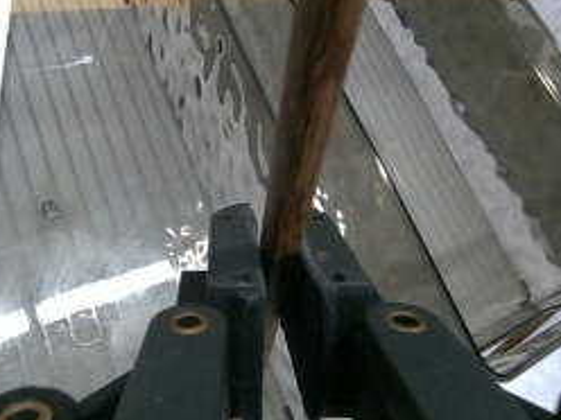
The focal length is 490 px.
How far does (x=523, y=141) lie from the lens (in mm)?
307

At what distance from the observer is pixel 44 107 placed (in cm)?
22.1

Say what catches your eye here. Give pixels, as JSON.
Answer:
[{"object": "brown chopstick", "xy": [320, 98]}]

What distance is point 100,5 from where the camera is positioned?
259 mm

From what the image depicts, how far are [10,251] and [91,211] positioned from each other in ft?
0.126

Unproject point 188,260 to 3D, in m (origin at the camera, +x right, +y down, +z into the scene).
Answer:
(-0.043, 0.024, 0.225)

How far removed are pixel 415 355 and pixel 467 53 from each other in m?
0.302

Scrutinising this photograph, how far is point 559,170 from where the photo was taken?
0.967 feet

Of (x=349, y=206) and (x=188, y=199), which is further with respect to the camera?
(x=188, y=199)

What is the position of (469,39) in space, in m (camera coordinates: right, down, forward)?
(0.117, -0.107, 0.322)

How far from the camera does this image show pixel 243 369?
0.253 feet

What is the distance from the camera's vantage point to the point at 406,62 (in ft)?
1.186

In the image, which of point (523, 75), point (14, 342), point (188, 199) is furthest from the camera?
point (523, 75)

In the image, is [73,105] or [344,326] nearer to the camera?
[344,326]

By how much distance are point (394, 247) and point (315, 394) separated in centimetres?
12.7

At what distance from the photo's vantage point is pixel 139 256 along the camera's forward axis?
21.5cm

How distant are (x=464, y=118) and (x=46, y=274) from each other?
0.892 ft

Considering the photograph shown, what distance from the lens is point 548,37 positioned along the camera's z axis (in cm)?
31.8
